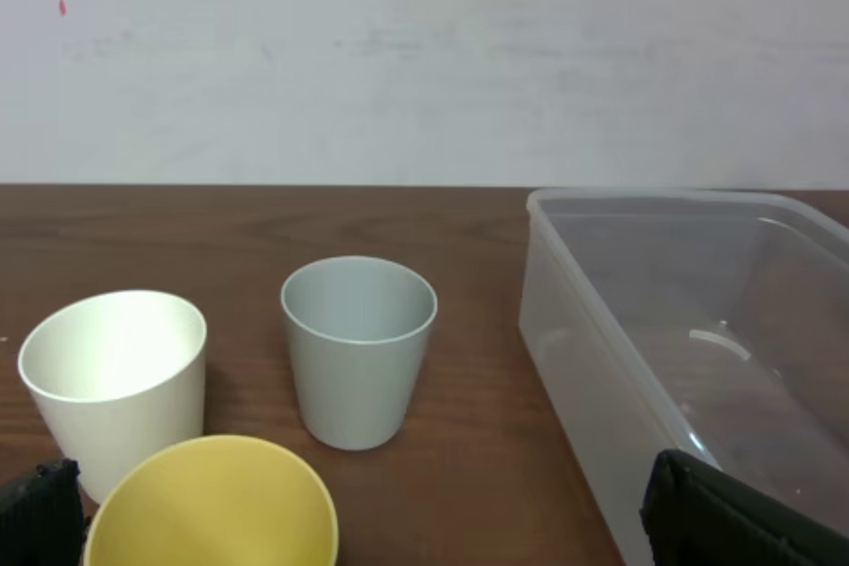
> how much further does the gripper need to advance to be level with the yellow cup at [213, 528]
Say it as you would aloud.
Nine centimetres.
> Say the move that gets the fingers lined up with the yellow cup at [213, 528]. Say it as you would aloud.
Five centimetres to the left; eleven centimetres down.
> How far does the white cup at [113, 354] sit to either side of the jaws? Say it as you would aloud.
Twelve centimetres to the left.
